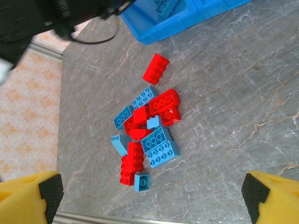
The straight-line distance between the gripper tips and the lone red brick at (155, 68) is 0.331 meters.
